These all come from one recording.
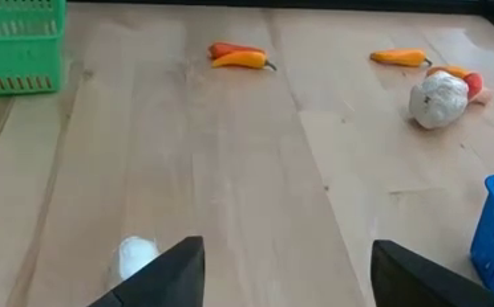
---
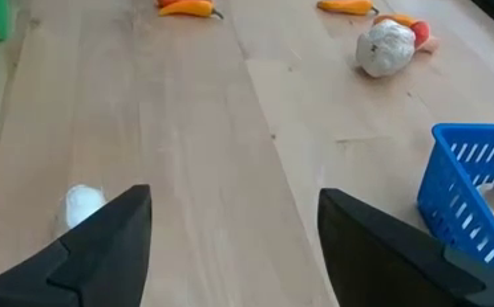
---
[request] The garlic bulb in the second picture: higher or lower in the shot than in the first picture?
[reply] Higher
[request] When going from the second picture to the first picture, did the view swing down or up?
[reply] Up
